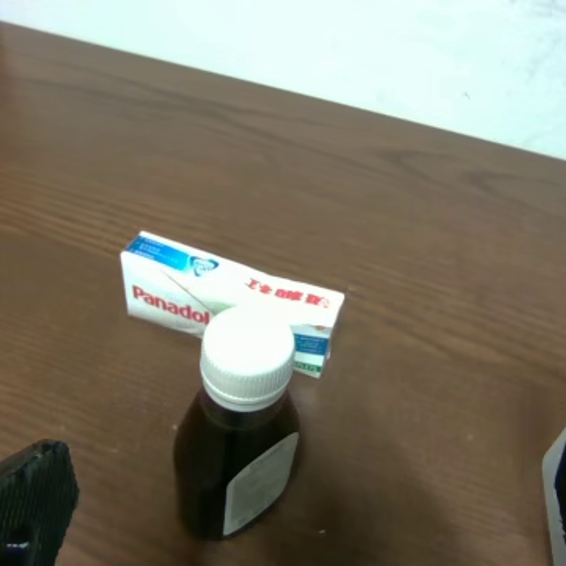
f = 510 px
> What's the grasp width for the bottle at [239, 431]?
4.3 cm
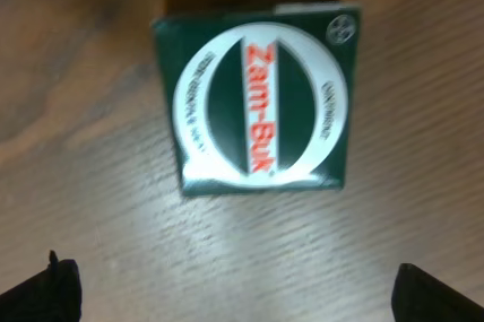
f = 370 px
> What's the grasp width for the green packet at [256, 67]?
5.8 cm
